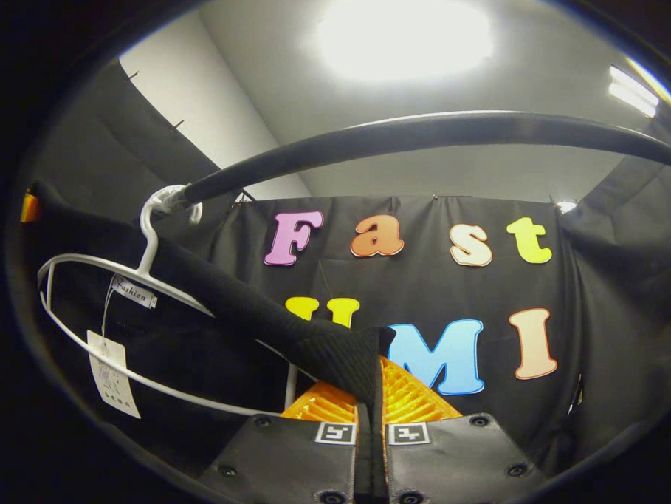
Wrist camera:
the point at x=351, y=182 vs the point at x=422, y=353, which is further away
The point at x=351, y=182

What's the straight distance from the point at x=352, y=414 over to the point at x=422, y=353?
Around 69.6 centimeters

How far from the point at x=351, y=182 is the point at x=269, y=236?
Around 159.7 centimeters

